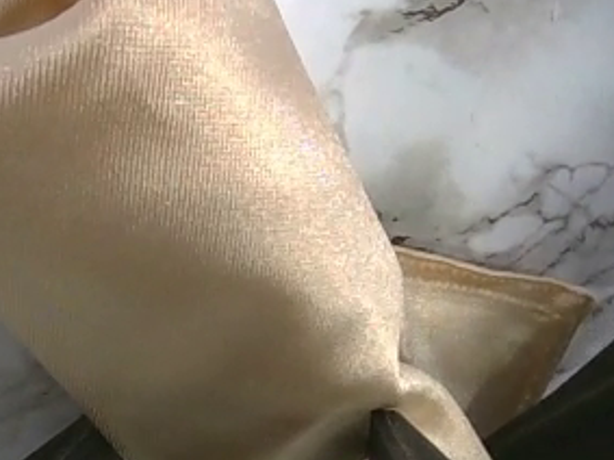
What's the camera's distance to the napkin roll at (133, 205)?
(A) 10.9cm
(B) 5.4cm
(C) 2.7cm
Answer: (A) 10.9cm
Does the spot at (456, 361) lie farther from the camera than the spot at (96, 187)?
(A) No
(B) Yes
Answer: (B) Yes
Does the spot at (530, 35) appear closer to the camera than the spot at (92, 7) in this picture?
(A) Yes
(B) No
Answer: (B) No
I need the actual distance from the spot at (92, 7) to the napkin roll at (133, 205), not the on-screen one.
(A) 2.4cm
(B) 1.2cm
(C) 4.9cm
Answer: (A) 2.4cm
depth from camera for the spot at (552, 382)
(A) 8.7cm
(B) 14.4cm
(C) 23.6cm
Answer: (C) 23.6cm
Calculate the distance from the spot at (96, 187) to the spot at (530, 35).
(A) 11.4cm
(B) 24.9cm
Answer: (A) 11.4cm
